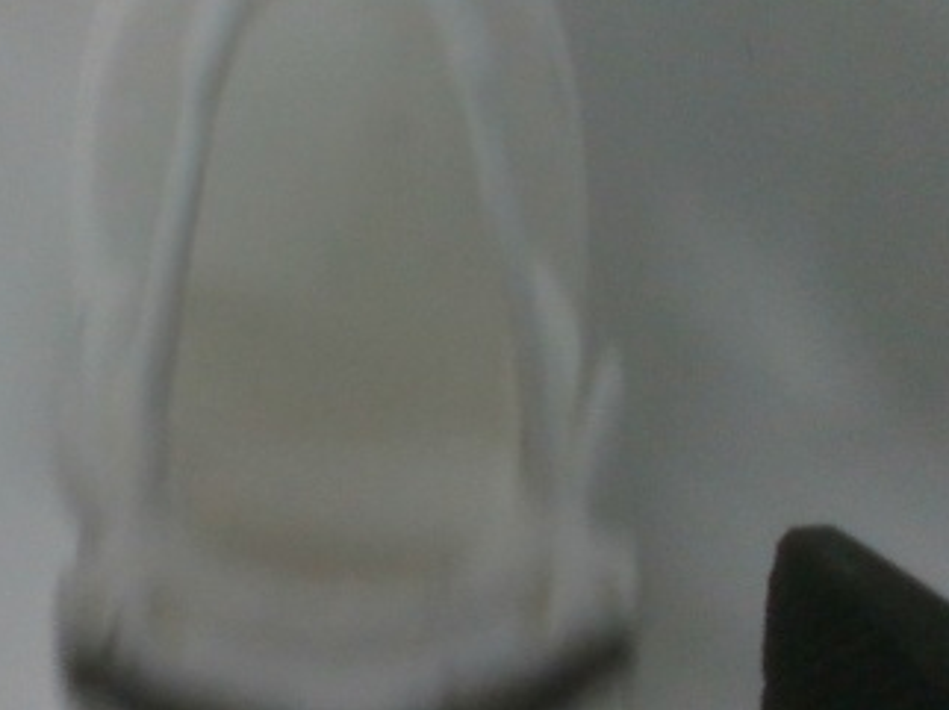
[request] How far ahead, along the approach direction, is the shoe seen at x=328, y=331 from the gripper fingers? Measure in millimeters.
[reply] 38 millimeters.
